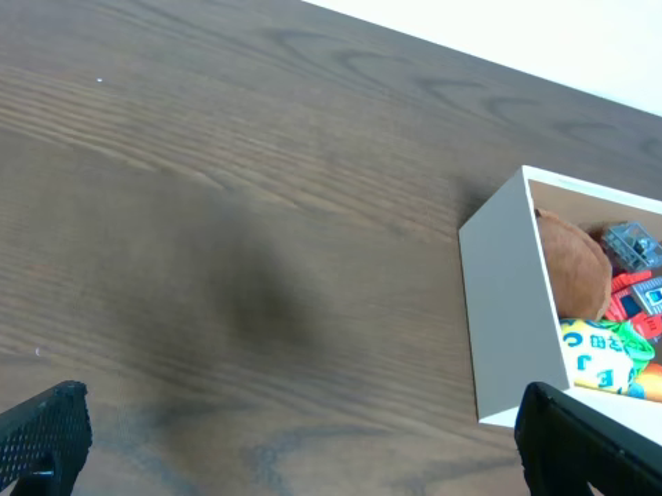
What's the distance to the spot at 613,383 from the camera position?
32 centimetres.
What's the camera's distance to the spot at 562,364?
29 centimetres.
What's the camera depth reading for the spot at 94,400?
28 centimetres.
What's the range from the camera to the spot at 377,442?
33 centimetres.
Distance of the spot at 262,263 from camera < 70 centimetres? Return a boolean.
True
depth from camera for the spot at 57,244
33 centimetres.
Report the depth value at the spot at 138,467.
27 centimetres.
